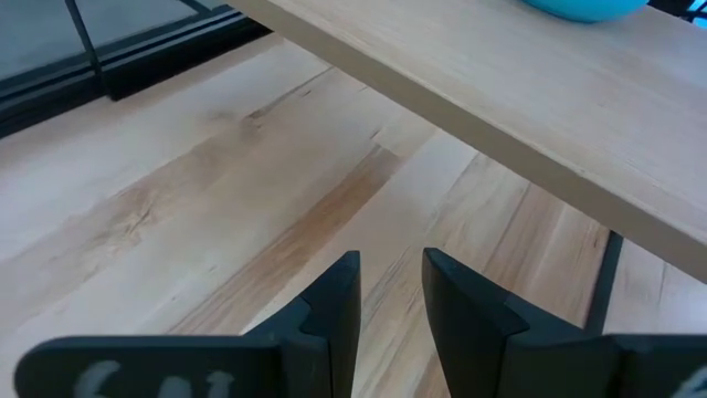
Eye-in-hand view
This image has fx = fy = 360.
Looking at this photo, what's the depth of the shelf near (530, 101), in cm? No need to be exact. 13cm, roughly.
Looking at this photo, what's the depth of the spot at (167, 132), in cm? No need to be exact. 28cm, roughly.
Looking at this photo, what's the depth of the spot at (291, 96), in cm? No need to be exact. 34cm, roughly.
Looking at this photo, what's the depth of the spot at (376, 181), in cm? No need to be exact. 29cm, roughly.
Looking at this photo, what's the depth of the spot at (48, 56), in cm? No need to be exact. 29cm, roughly.
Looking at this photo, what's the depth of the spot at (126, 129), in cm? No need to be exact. 28cm, roughly.
